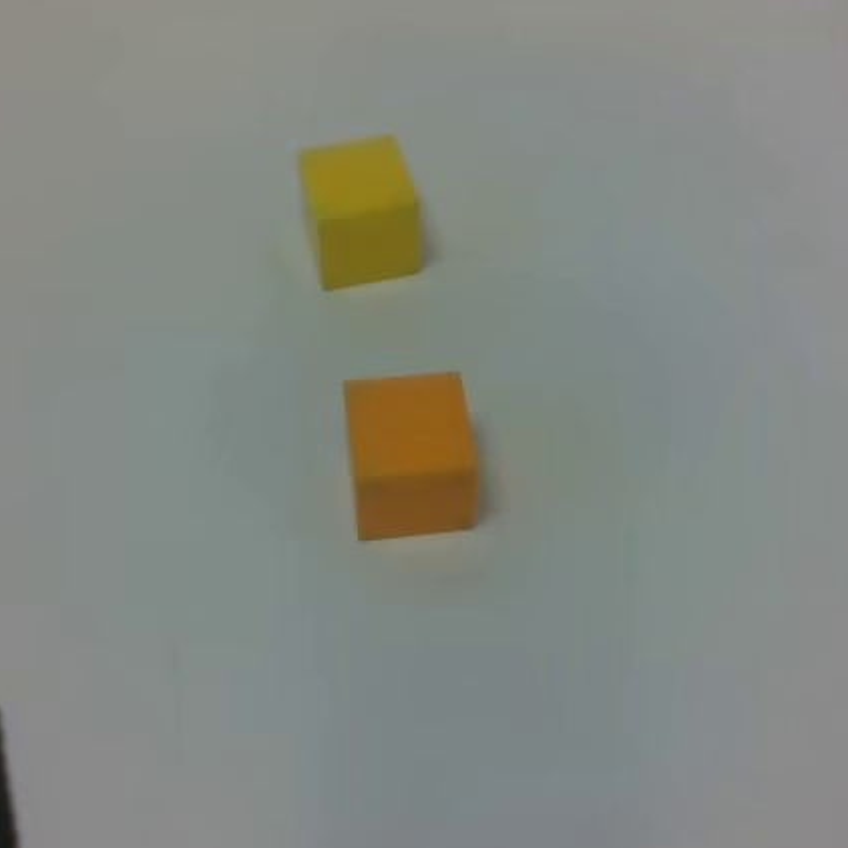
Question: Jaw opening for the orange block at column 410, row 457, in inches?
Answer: 1.6 in

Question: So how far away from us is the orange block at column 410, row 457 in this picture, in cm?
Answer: 39.1 cm

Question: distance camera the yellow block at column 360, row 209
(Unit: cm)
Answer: 46.0 cm

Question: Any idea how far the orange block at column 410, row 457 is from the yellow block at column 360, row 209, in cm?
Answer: 11.7 cm

